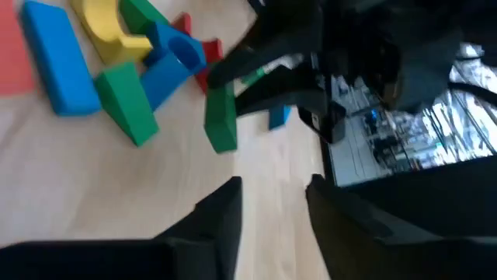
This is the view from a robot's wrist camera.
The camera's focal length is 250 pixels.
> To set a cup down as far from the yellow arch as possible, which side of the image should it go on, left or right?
right
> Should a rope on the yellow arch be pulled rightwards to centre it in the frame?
yes
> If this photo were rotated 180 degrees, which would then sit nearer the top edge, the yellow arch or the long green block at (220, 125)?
the long green block
